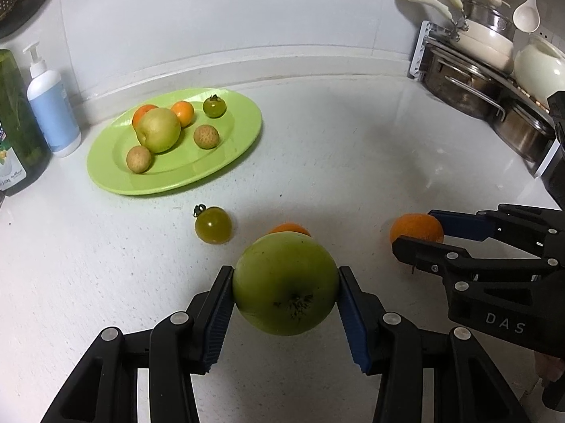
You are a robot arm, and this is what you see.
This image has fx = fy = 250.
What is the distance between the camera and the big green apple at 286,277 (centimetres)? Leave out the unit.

9.2

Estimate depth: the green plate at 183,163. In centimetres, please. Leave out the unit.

23.7

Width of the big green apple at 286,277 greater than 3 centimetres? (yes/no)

Yes

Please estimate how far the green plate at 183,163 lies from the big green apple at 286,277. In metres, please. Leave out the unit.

0.192

